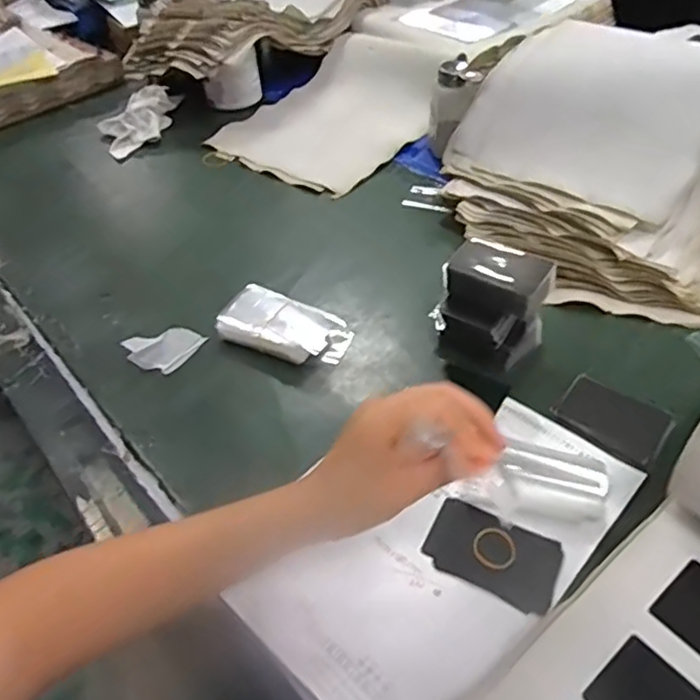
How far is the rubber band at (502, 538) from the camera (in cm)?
47.9
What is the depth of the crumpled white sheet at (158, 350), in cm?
65.2
